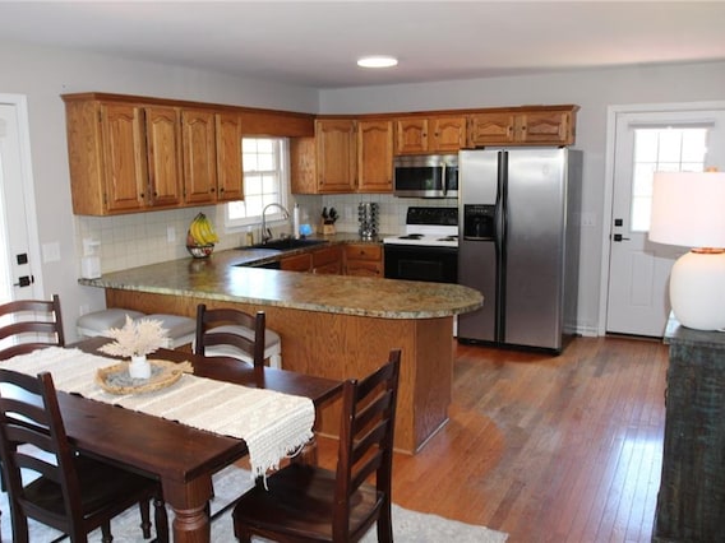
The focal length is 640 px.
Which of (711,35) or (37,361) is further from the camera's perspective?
(711,35)

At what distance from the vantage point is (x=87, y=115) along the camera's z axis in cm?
401

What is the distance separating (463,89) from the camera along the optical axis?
6.18m

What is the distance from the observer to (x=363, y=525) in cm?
215

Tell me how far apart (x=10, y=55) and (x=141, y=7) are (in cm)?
132

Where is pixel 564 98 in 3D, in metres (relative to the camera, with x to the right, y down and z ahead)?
(1.82, -1.56, 5.81)

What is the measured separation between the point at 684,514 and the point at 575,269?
3.43 m

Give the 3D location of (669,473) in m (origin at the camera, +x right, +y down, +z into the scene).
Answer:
(1.24, 0.82, 2.62)

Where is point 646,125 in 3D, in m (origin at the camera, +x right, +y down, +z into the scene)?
(2.48, -1.28, 5.65)

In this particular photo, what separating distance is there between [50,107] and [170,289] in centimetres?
141

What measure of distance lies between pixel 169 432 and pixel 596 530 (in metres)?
1.97

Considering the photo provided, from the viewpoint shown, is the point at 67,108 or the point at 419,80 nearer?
the point at 67,108

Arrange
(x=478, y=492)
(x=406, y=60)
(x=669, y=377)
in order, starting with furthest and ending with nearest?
(x=406, y=60) > (x=478, y=492) > (x=669, y=377)

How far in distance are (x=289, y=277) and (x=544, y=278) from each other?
92.0 inches

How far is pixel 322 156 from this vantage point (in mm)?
6301

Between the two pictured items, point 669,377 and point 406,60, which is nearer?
point 669,377

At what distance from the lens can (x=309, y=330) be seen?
3.79 meters

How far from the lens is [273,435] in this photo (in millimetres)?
2117

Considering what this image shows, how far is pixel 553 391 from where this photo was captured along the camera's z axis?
15.2 ft

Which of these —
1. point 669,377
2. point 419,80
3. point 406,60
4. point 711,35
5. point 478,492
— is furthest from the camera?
point 419,80

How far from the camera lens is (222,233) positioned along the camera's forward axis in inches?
220

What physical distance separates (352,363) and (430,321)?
51 cm

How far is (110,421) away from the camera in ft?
7.19
